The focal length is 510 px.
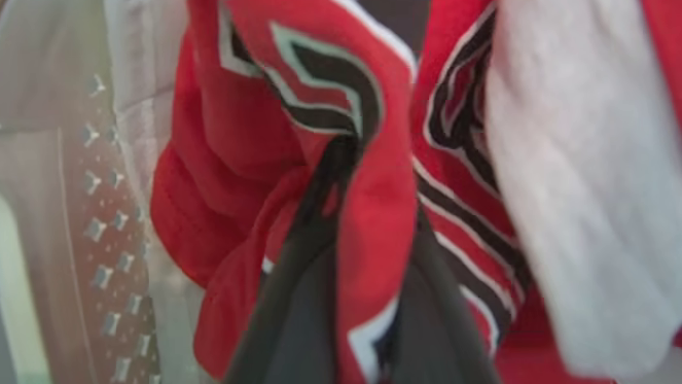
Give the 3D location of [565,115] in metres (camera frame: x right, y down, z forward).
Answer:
(0.039, -0.013, 0.086)

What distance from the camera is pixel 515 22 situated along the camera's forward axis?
3.47 inches

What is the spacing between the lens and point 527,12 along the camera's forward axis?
8.7 centimetres

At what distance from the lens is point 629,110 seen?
8.2 cm

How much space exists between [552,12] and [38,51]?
0.105 m

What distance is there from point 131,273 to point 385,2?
12.3cm

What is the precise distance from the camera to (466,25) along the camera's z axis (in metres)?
0.098

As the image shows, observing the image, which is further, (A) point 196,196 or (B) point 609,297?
(A) point 196,196

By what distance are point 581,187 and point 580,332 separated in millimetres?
25

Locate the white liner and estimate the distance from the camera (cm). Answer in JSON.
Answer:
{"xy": [141, 18], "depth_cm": 12.1}

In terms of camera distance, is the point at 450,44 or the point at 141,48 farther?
the point at 141,48

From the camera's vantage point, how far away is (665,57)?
3.12 inches

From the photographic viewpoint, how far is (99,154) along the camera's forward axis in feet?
0.461

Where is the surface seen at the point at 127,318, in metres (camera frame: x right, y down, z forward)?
(-0.062, 0.037, 0.152)

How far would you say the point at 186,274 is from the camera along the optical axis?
0.166 metres

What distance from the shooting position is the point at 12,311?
0.106 m

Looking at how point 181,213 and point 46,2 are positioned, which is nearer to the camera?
point 46,2
